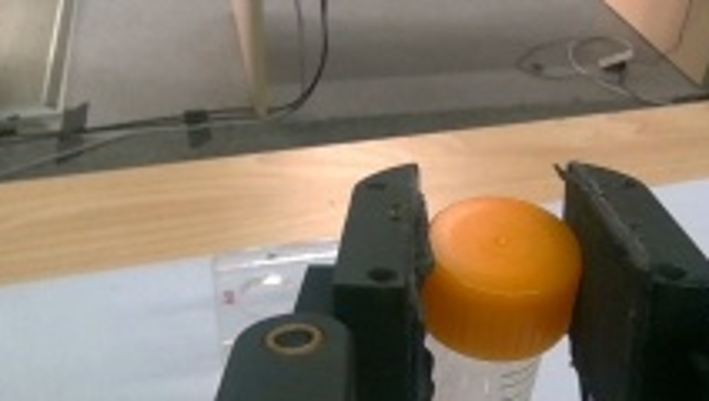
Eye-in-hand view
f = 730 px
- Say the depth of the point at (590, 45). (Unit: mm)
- 2025 millimetres
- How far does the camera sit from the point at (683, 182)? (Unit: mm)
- 388 millimetres
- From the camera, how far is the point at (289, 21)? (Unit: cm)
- 193.9 centimetres
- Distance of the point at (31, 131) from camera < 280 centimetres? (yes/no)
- yes
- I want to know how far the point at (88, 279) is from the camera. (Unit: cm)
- 32.0 centimetres
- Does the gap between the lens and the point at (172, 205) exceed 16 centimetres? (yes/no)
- yes
